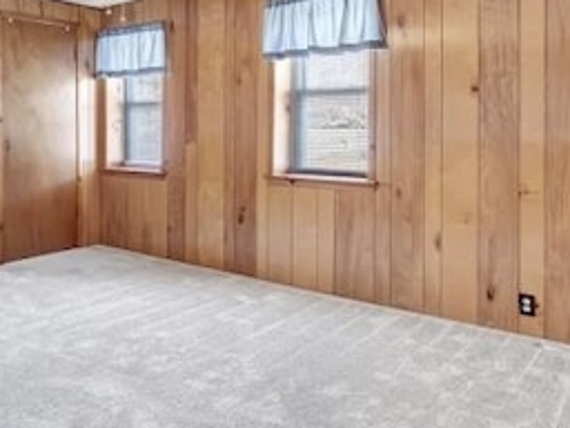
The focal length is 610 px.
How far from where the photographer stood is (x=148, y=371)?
299cm

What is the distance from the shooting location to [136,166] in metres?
5.48

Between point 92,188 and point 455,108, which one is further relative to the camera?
point 92,188

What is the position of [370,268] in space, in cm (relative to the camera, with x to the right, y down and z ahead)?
(51, 32, 421)

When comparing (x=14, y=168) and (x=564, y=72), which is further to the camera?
(x=14, y=168)

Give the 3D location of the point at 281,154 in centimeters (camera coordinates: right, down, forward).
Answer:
(-5, -45, 456)

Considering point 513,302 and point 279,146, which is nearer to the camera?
point 513,302

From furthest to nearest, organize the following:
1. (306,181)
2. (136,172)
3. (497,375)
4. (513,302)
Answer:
(136,172) → (306,181) → (513,302) → (497,375)

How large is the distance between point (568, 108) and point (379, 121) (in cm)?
105

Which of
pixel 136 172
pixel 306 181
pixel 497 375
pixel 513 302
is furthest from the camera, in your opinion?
pixel 136 172

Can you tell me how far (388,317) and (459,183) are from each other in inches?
35.2

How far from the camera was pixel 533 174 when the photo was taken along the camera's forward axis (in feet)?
11.8

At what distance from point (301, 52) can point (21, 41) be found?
95.0 inches

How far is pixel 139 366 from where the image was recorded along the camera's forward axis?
3029 mm

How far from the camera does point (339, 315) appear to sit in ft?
13.0

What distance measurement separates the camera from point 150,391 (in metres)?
2.78

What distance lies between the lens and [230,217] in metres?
4.84

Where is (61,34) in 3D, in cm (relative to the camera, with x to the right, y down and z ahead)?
(-203, -162, 512)

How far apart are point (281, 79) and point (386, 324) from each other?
183cm

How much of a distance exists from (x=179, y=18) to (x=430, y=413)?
351cm

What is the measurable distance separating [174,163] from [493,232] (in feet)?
8.27

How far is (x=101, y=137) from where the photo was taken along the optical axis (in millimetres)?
5601

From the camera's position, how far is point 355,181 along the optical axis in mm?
4202
